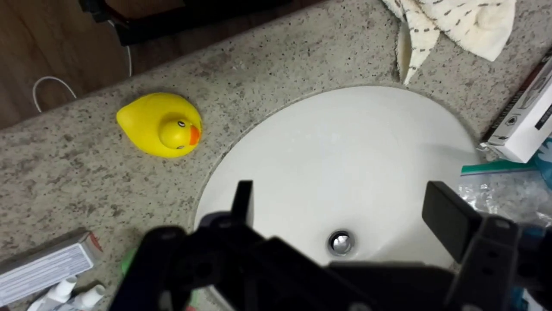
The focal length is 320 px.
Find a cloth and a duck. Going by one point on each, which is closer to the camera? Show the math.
Cloth: at (474, 20), depth ≈ 39.9 cm
Duck: at (160, 119), depth ≈ 34.2 cm
Compare the depths: 34.2 < 39.9
Closer to the camera: duck
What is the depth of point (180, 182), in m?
0.394
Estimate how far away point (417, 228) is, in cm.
49.9
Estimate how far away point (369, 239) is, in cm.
49.7
